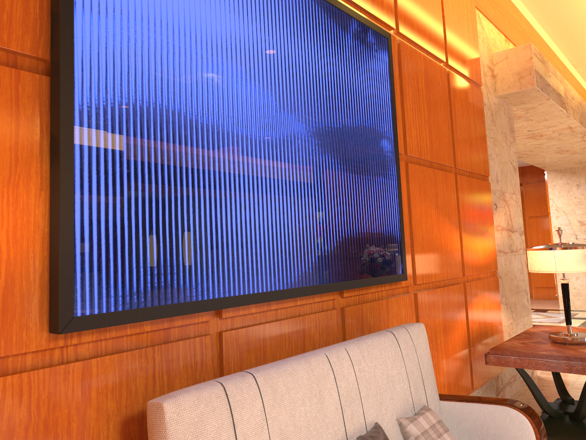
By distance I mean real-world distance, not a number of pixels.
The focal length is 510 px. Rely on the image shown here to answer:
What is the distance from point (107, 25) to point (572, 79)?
845 cm

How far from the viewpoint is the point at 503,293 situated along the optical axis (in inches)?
177

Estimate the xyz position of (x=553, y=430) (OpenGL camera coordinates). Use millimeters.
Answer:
(1740, -1539, -3385)

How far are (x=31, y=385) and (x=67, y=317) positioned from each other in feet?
0.62

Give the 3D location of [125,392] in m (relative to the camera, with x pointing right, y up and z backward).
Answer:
(-0.50, -0.58, -1.52)

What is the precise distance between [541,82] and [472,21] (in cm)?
101

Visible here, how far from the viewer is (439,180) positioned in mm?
3513

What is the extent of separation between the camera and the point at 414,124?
10.8 ft

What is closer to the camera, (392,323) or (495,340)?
(392,323)

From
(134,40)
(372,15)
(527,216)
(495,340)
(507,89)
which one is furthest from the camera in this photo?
(527,216)

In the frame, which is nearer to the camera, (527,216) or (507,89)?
(507,89)

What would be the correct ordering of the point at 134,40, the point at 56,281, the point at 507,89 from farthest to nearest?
the point at 507,89, the point at 134,40, the point at 56,281

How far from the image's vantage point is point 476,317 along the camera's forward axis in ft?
12.5

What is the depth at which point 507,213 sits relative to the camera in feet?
15.8

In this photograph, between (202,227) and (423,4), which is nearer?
(202,227)

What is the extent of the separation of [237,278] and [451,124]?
8.42 ft

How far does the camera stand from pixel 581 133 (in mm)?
6819

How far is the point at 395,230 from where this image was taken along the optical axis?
9.30ft

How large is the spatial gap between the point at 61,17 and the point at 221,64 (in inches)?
24.1

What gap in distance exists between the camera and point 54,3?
144 centimetres

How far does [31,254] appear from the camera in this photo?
4.42 ft

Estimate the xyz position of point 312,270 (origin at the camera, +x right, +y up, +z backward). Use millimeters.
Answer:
(83, -306, -2204)

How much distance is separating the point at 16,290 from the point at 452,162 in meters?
3.12
